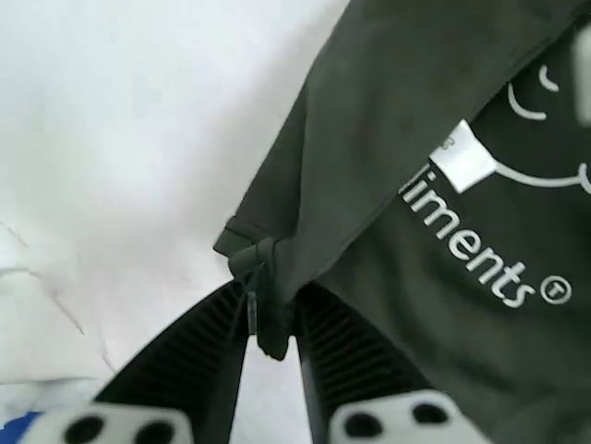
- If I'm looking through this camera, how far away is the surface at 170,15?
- 213 millimeters.
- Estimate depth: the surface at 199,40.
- 212 millimeters.
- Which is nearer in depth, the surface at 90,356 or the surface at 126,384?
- The surface at 126,384.
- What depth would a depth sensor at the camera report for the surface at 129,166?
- 231 millimeters.
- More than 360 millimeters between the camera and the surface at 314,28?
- No.
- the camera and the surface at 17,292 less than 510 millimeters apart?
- Yes.
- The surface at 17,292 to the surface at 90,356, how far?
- 58 millimeters.
